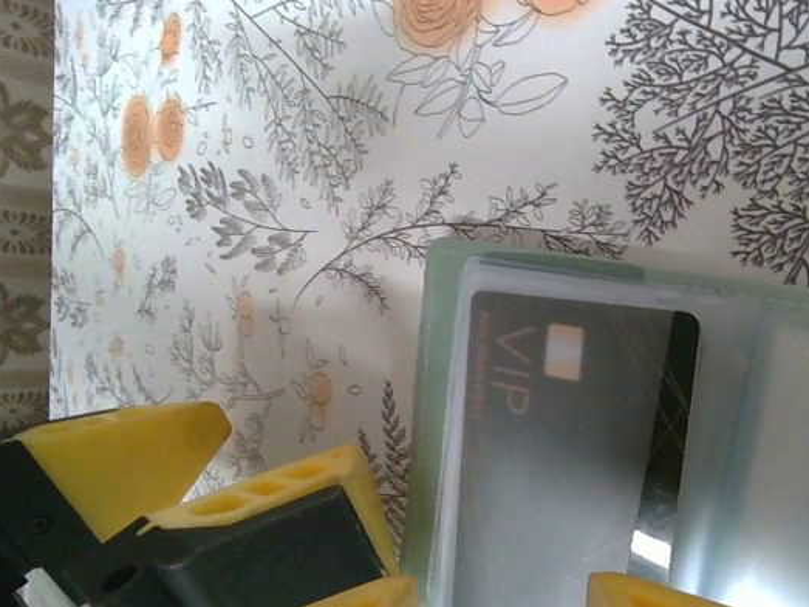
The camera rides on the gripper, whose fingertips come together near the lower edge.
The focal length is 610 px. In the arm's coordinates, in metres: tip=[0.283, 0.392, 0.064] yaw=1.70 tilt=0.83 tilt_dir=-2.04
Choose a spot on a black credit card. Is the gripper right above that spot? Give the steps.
Black credit card: pixel (573, 414)
Spot straight below the gripper: (633, 542)
Gap right in the image ≈ -0.013 m
Gap up in the image ≈ 0.026 m
Image right, in the arm's axes = (cos(yaw), sin(yaw)) = (cos(1.70), sin(1.70)) = (-0.129, 0.992)
Image up, in the arm's axes = (-sin(yaw), cos(yaw)) = (-0.992, -0.129)
Move = gap right × image right + gap up × image up = -0.013 × (-0.129, 0.992) + 0.026 × (-0.992, -0.129) = (-0.024, -0.016) m
Target = tip + move = (0.283, 0.392) + (-0.024, -0.016) = (0.259, 0.376) m
Length of the move = √((-0.024)² + (-0.016)²) = 0.029 m
Lined up (within 0.02 m)? 0.029 ≥ 0.02, so no
